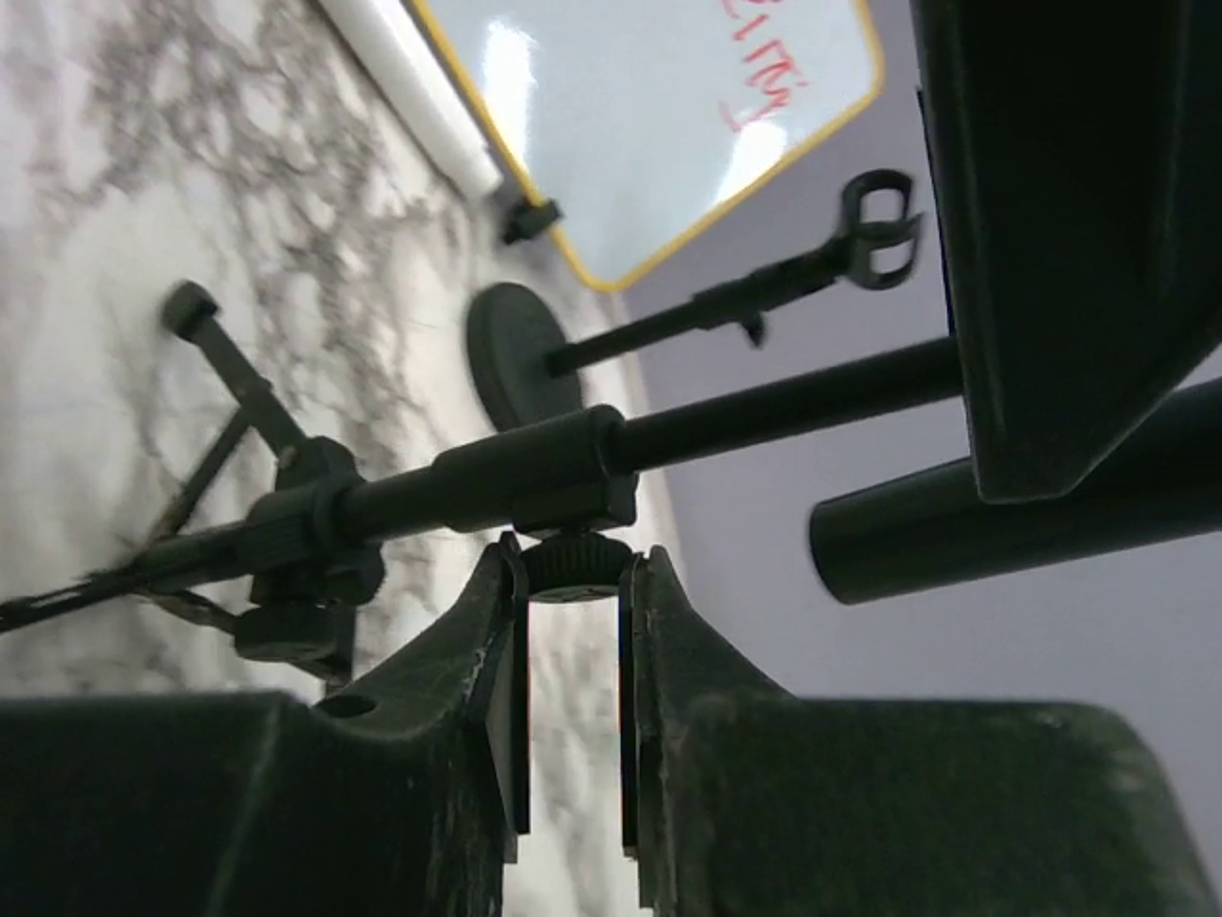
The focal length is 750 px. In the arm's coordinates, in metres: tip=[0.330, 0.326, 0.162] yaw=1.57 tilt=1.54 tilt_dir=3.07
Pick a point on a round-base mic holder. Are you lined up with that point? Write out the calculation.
Round-base mic holder: pixel (516, 329)
Spot straight below the gripper: (331, 630)
Error right in the picture ~ 0.126 m
Error up in the picture ~ 0.242 m
Picture right, in the arm's axes = (cos(yaw), sin(yaw)) = (cos(1.57), sin(1.57)) = (0.001, 1.000)
Picture up, in the arm's axes = (-sin(yaw), cos(yaw)) = (-1.000, 0.001)
Move = error right * picture right + error up * picture up = 0.126 * (0.001, 1.000) + 0.242 * (-1.000, 0.001) = (-0.242, 0.126) m
New position = tip + move = (0.330, 0.326) + (-0.242, 0.126) = (0.088, 0.452) m
Length of the move = sqrt((-0.242)**2 + 0.126**2) = 0.273 m
Lined up (within 0.02 m)? 0.273 >= 0.02, so no
